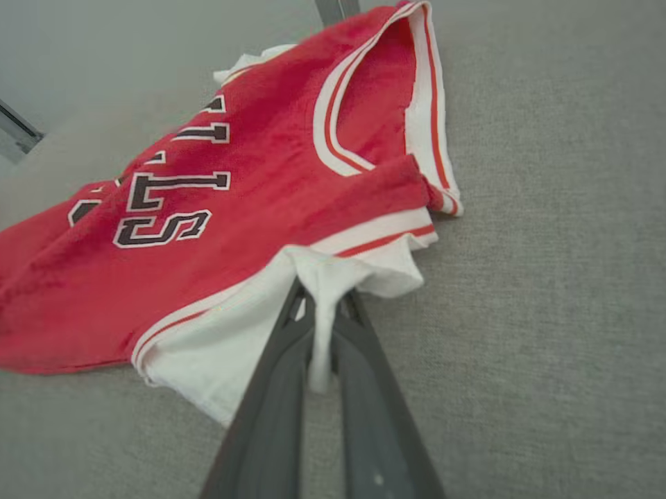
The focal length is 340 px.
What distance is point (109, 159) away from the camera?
344 mm

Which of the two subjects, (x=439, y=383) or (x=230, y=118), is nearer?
(x=439, y=383)

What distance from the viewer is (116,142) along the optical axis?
364 mm

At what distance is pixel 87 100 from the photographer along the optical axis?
34.38 inches

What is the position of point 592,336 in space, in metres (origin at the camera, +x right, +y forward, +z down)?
(0.096, 0.131, 0.032)

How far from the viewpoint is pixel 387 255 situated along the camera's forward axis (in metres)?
0.14

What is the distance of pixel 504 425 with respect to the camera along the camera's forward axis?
0.414 feet

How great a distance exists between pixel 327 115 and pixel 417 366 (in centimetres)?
16.9

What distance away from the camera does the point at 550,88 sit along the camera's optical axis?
20.1 centimetres

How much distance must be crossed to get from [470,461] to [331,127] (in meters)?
0.19

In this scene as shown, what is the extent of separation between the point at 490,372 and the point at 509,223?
0.227 feet

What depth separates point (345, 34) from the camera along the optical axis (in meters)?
0.25

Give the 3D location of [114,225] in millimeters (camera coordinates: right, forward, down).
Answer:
(-151, 226, -17)

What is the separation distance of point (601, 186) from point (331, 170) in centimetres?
13.4

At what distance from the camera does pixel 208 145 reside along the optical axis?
225 mm

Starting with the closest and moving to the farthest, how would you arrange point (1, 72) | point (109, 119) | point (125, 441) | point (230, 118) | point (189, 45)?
point (125, 441) < point (230, 118) < point (109, 119) < point (189, 45) < point (1, 72)

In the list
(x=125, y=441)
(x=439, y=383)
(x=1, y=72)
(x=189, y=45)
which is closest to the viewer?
(x=439, y=383)

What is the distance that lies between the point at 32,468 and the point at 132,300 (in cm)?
12.1

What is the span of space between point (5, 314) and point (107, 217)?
0.11m

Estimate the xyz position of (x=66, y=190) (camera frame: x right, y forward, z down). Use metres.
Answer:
(-0.287, 0.344, -0.064)

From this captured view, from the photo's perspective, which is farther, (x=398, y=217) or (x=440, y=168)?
(x=440, y=168)

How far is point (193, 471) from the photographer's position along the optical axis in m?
0.16
